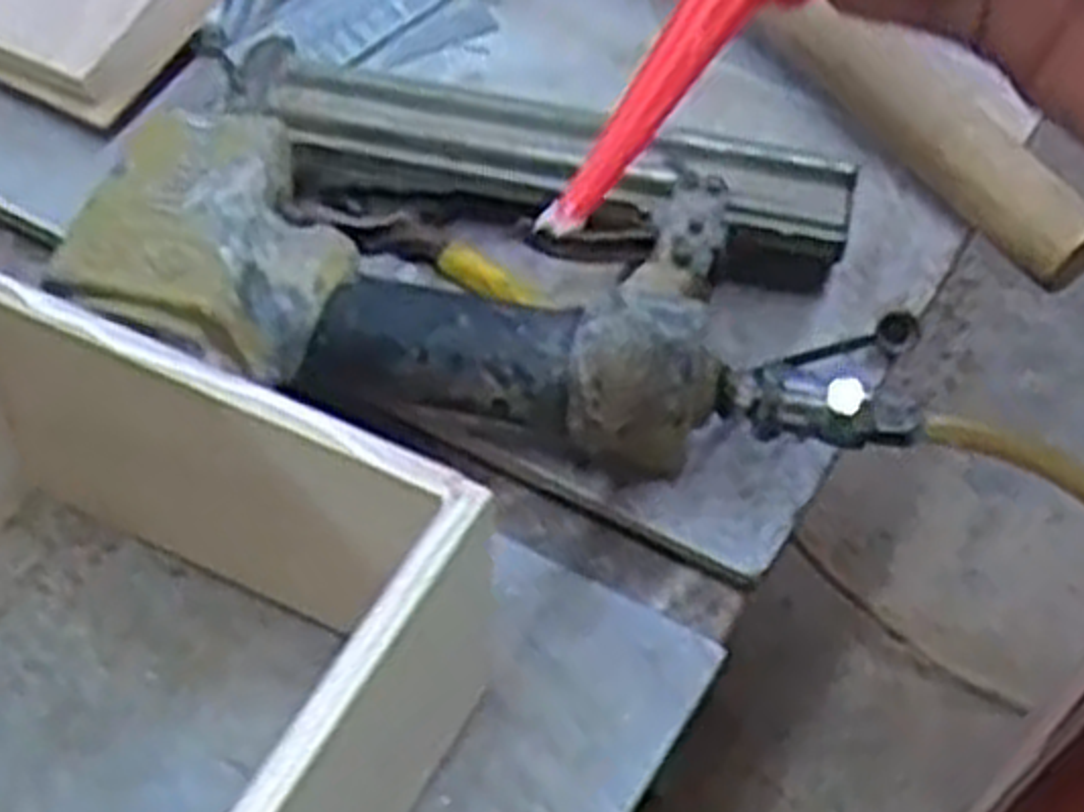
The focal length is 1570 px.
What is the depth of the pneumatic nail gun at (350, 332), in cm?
50.2
